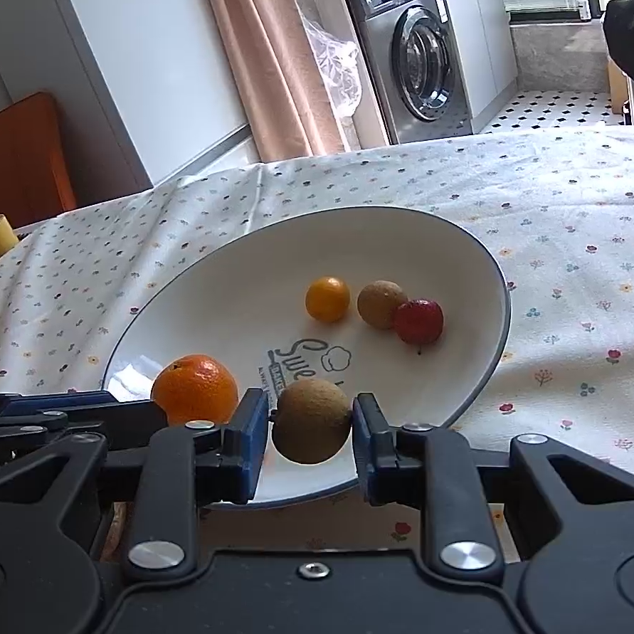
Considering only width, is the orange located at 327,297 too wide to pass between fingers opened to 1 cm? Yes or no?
Yes
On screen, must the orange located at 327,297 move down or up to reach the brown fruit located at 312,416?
Down
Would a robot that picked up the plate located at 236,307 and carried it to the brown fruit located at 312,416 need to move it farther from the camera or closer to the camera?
Closer
